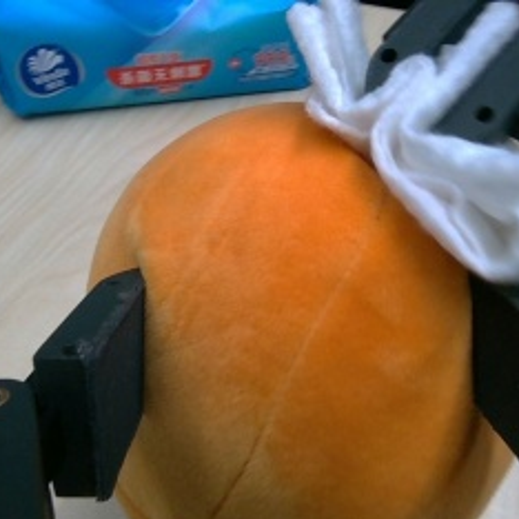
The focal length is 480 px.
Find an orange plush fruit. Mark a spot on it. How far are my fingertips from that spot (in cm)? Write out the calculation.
Where the fingertips would meet: pixel (304, 298), depth ≈ 11.4 cm
Orange plush fruit: pixel (313, 429), depth ≈ 7.4 cm
Forward = object depth - fingertip depth = 7.4 - 11.4 = -4.0 cm
Right of the fingertips ≈ -0.2 cm
Down from the fingertips ≈ 1.8 cm
Distance = √(forward² + right² + down²) = √((-4.0)² + (-0.2)² + 1.8²) = 4.4 cm
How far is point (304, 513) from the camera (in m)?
0.075
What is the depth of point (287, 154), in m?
0.085
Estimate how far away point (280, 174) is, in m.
0.083
